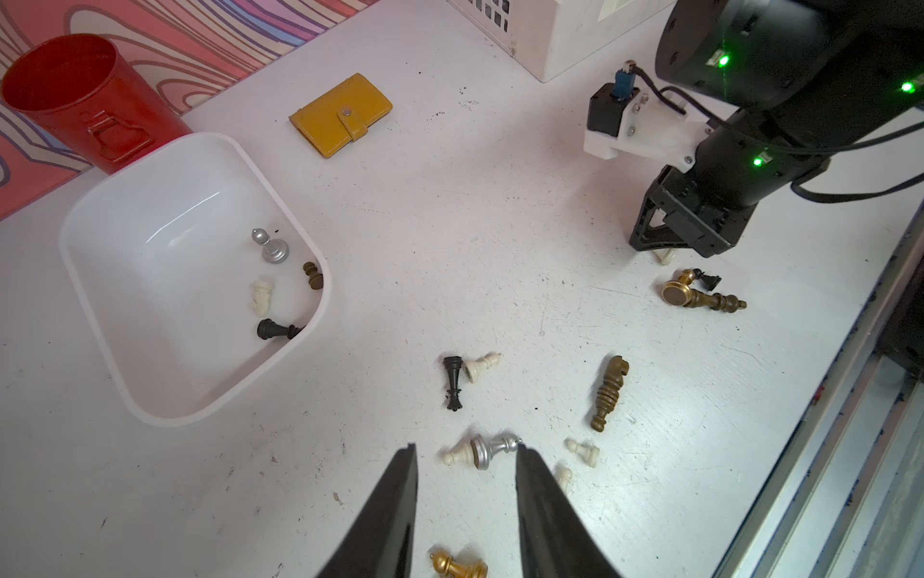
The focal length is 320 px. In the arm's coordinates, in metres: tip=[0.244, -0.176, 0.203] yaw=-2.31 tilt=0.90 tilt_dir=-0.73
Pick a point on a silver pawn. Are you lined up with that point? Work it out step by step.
Silver pawn: at (269, 247)
Spot straight below the gripper: (466, 450)
Error right in the picture ≈ -0.197 m
Error up in the picture ≈ 0.173 m
Picture right, in the arm's axes = (cos(yaw), sin(yaw)) = (cos(-2.31), sin(-2.31)) = (-0.674, -0.739)
Picture up, in the arm's axes = (-sin(yaw), cos(yaw)) = (0.739, -0.674)
Move = error right × picture right + error up × picture up = -0.197 × (-0.674, -0.739) + 0.173 × (0.739, -0.674) = (0.261, 0.029) m
Target = tip + move = (0.244, -0.176) + (0.261, 0.029) = (0.505, -0.147) m
Distance to move = √(0.261² + 0.029²) = 0.263 m
Lined up (within 0.02 m)? 0.263 ≥ 0.02, so no
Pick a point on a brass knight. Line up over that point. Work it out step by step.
Brass knight: at (609, 390)
Spot straight below the gripper: (466, 450)
Error right in the picture ≈ 0.122 m
Error up in the picture ≈ 0.044 m
Picture right, in the arm's axes = (cos(yaw), sin(yaw)) = (cos(-2.31), sin(-2.31)) = (-0.674, -0.739)
Picture up, in the arm's axes = (-sin(yaw), cos(yaw)) = (0.739, -0.674)
Move = error right × picture right + error up × picture up = 0.122 × (-0.674, -0.739) + 0.044 × (0.739, -0.674) = (-0.050, -0.120) m
Target = tip + move = (0.244, -0.176) + (-0.050, -0.120) = (0.194, -0.296) m
Distance to move = √((-0.050)² + (-0.120)²) = 0.130 m
Lined up before the move (within 0.02 m)? 0.130 ≥ 0.02, so no
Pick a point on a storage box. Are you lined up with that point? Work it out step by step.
Storage box: at (124, 321)
Spot straight below the gripper: (466, 450)
Error right in the picture ≈ -0.286 m
Error up in the picture ≈ 0.092 m
Picture right, in the arm's axes = (cos(yaw), sin(yaw)) = (cos(-2.31), sin(-2.31)) = (-0.674, -0.739)
Picture up, in the arm's axes = (-sin(yaw), cos(yaw)) = (0.739, -0.674)
Move = error right × picture right + error up × picture up = -0.286 × (-0.674, -0.739) + 0.092 × (0.739, -0.674) = (0.261, 0.149) m
Target = tip + move = (0.244, -0.176) + (0.261, 0.149) = (0.505, -0.027) m
Distance to move = √(0.261² + 0.149²) = 0.301 m
Lined up (within 0.02 m)? 0.301 ≥ 0.02, so no
